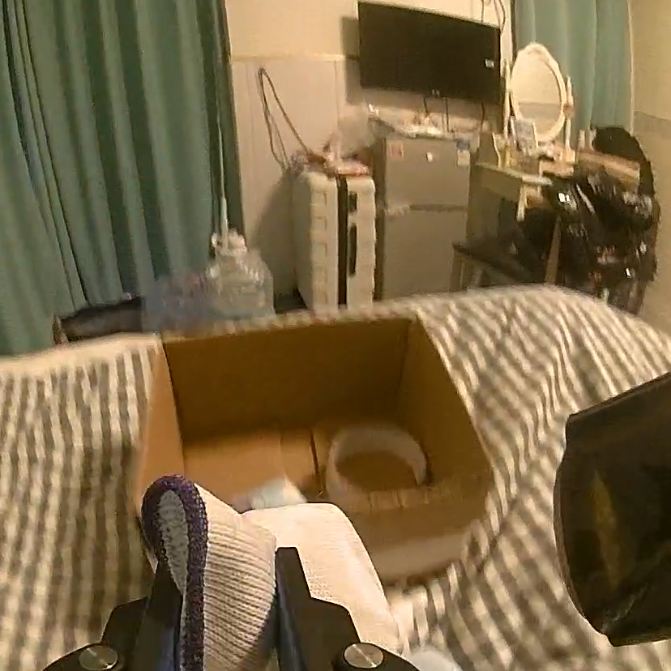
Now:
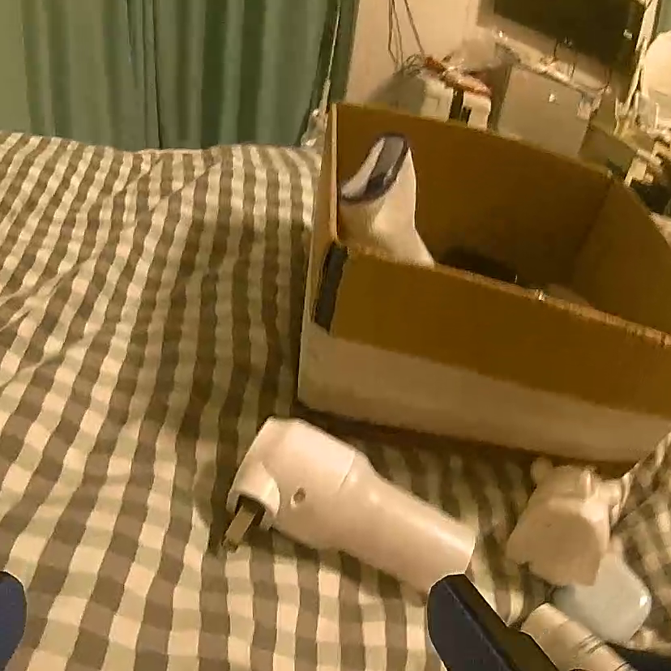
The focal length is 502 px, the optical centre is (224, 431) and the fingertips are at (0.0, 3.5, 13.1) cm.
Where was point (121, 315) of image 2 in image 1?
[42, 544]
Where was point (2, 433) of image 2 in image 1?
out of view
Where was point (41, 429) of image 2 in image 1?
[4, 641]
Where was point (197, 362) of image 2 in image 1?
[94, 575]
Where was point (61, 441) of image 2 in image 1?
[17, 647]
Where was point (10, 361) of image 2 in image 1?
out of view
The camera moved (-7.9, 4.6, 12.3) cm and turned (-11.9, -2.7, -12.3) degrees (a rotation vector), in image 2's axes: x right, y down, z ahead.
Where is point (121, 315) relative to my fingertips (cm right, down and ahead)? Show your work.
In image 1: (42, 544)
Lens distortion: too large to triangulate
Estimated depth: about 27.4 cm
Right of the camera: about -5.9 cm
Down from the camera: about -6.5 cm
From the fingertips = (right, down, depth) - fingertips = (-5.9, -6.5, 27.4) - (0.0, 3.5, 13.1) = (-5.9, -10.0, 14.3) cm
Would the fingertips close on that exact spot? no
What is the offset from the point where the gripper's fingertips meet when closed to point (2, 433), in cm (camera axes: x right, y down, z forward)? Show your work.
In image 1: out of view, so can't triangulate
Estimated depth: about 18.0 cm
Right of the camera: about -8.6 cm
Down from the camera: about 0.1 cm
From the fingertips = (right, down, depth) - fingertips = (-8.6, 0.1, 18.0) - (0.0, 3.5, 13.1) = (-8.6, -3.4, 4.9) cm
Would the fingertips close on that exact spot? no
